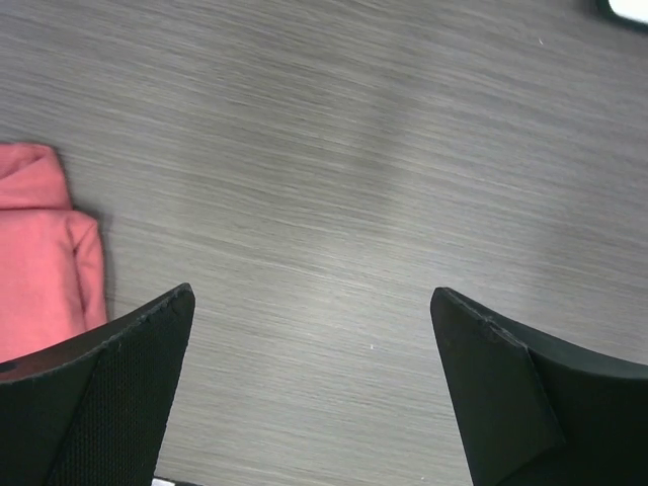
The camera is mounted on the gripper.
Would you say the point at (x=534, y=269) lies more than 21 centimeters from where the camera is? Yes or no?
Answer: yes
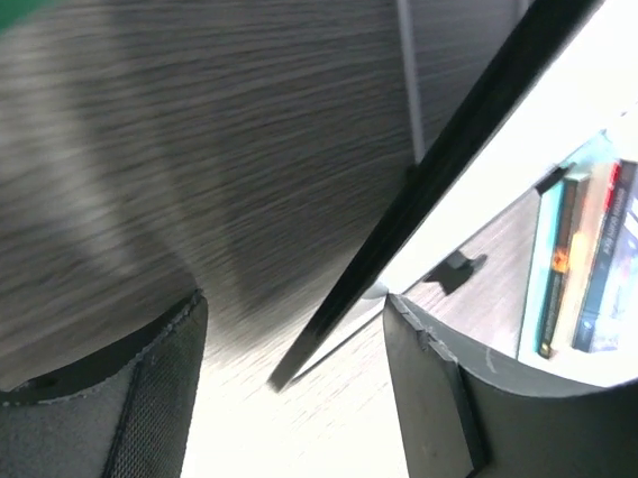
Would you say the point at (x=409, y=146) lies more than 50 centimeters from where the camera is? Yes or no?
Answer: no
